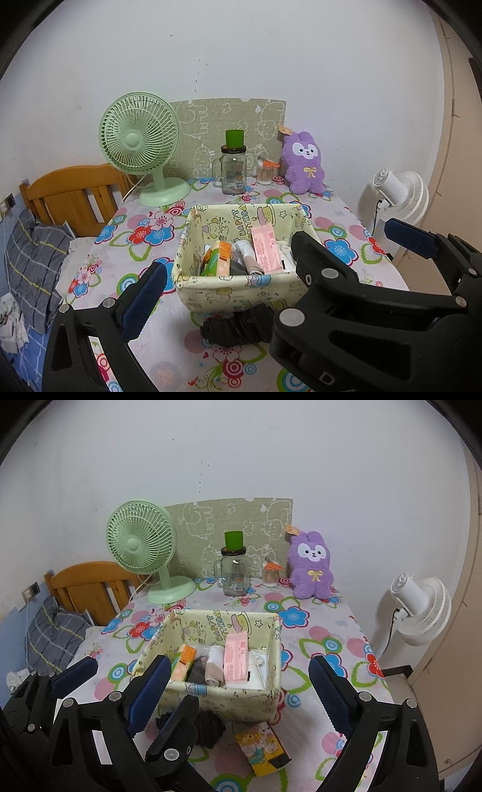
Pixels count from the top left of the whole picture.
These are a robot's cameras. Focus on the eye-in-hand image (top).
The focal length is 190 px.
For this image, is the pale yellow fabric basket located at (x=241, y=291) less than 84 mm away from the camera? Return a boolean.
False
Camera-wise, the pink packet located at (x=266, y=249) or the point at (x=401, y=218), which is closer?
The pink packet located at (x=266, y=249).
How far back from the lens is the black crumpled cloth located at (x=238, y=327) in millimeters?
206 mm.
What's the range from the camera to the purple plush rabbit located at (x=304, y=167) in millimeters?
545 mm.
How far from the camera would you say the orange-green packet located at (x=215, y=260) is in millimeters?
244 mm.
Work out how far the small jar located at (x=266, y=173) is from the camera's viewpoint. (in millimeters)
601 mm.
At what distance from the camera does the point at (x=297, y=108) appear in millimeters?
561 mm.
